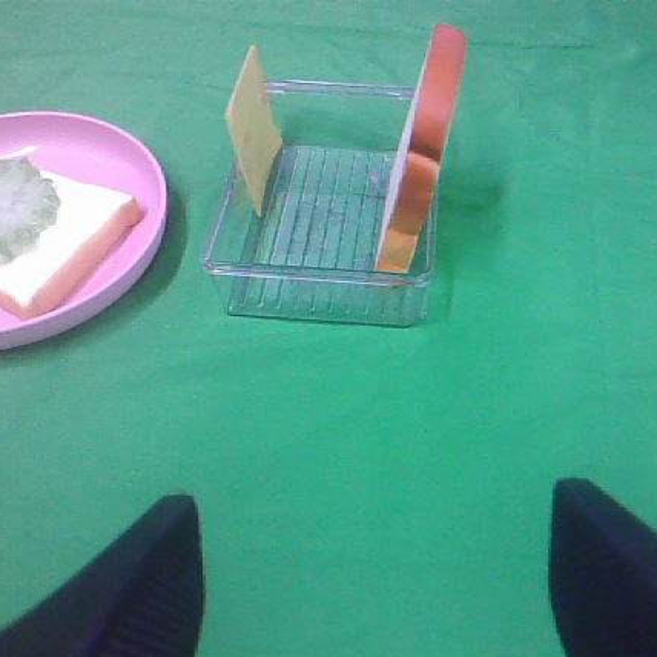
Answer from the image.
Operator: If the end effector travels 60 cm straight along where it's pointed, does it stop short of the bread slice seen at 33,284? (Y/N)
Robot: N
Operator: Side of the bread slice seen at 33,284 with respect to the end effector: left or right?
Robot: left
